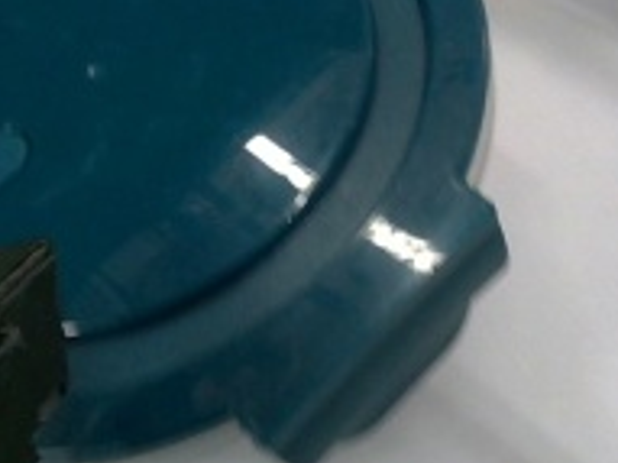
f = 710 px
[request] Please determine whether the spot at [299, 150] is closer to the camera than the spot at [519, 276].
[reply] Yes.
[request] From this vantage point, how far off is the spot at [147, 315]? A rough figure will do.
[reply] Estimated at 0.10 m.
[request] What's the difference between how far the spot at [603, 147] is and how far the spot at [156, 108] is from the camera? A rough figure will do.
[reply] by 0.05 m
